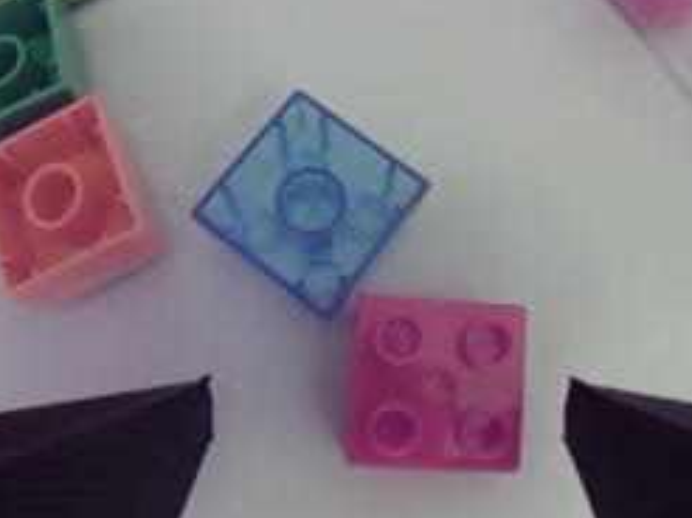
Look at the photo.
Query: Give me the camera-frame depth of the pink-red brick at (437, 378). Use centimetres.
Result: ~11.1 cm
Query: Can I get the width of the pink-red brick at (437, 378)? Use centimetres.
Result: ~3.1 cm
